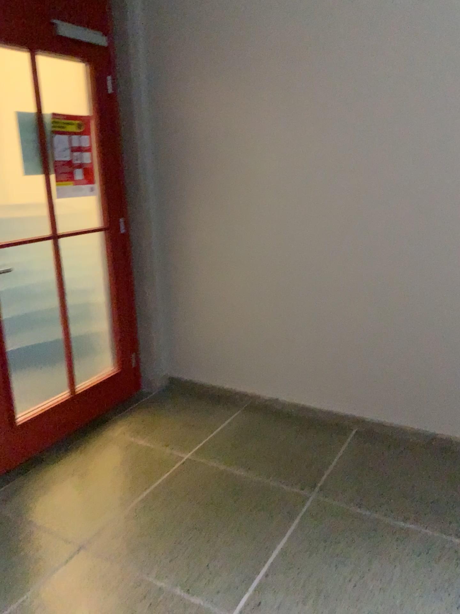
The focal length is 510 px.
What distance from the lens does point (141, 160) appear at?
310 cm

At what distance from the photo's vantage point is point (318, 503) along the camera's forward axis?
85.9 inches

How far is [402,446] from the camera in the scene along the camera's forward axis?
261 centimetres

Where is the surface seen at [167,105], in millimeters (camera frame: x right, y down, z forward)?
(-362, -1149, 3014)

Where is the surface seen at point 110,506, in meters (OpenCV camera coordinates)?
(-0.52, 0.89, 2.21)

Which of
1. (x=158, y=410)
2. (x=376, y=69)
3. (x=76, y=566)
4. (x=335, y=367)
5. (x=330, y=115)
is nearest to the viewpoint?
(x=76, y=566)

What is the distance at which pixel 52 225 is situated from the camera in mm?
2576

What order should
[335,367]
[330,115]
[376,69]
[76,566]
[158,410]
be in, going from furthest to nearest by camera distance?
1. [158,410]
2. [335,367]
3. [330,115]
4. [376,69]
5. [76,566]

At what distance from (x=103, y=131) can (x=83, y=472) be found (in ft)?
5.99

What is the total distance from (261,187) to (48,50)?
4.10 ft

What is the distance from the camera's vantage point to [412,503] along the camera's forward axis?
218 cm

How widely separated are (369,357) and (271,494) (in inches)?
36.5

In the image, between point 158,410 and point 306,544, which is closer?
point 306,544

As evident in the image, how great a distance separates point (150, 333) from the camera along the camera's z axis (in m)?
3.37

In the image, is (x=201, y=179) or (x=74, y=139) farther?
(x=201, y=179)

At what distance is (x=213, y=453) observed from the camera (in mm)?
2613

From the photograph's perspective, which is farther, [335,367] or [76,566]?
[335,367]

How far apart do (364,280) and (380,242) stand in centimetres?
22

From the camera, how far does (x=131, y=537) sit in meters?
2.03

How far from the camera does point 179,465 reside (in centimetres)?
251

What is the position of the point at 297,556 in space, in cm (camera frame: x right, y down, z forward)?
(25, 96, 190)

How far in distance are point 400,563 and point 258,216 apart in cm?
182

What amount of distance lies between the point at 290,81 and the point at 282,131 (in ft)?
0.80
